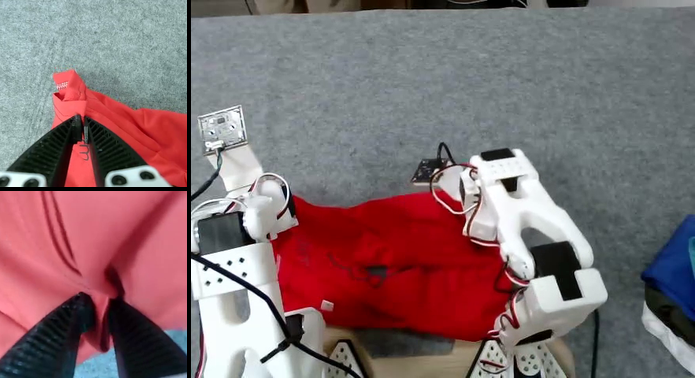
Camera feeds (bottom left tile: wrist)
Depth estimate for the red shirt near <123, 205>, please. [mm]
105 millimetres
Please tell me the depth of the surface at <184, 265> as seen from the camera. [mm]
108 millimetres
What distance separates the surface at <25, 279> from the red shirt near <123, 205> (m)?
0.064 metres
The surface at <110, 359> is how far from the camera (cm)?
13.8 centimetres
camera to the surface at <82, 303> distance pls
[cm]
12.2 centimetres
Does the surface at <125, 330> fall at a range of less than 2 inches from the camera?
no
